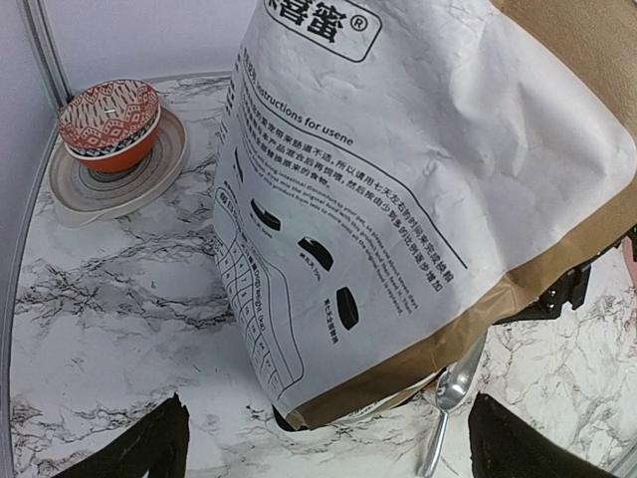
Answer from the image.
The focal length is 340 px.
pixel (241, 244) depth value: 18 centimeters
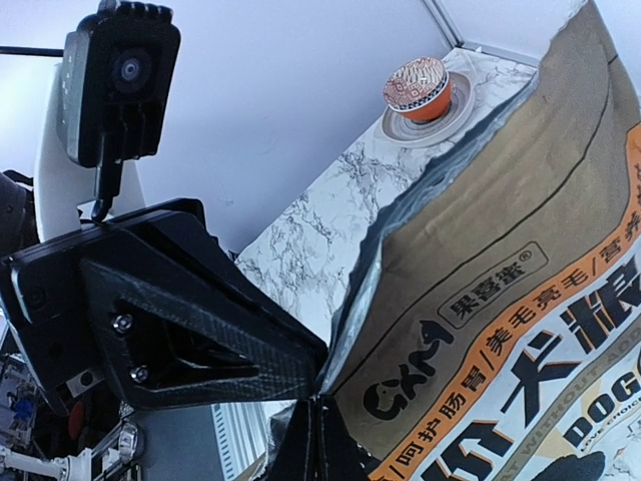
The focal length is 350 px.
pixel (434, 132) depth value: 53 centimeters
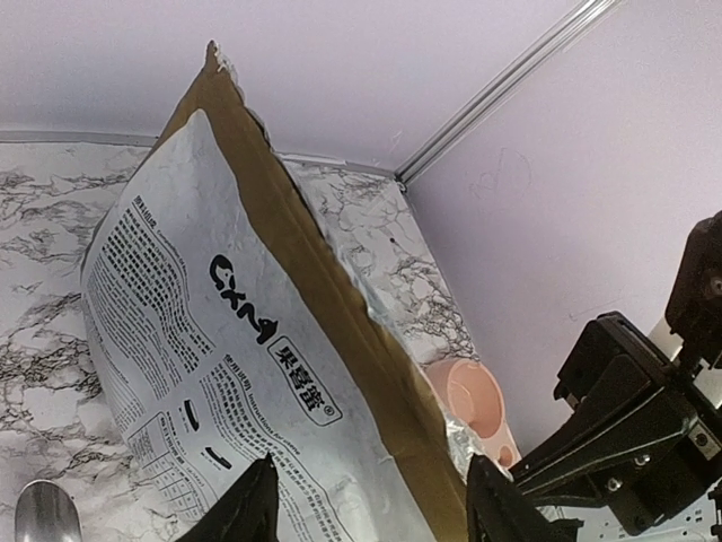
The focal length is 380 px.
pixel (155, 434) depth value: 21 centimeters
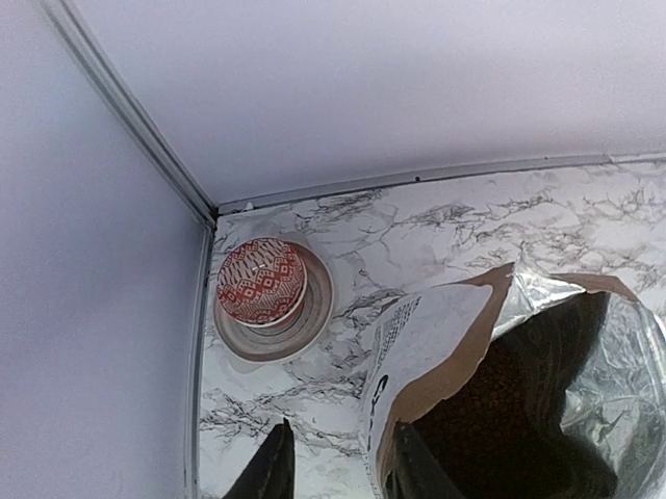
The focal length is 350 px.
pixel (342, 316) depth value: 48 centimeters
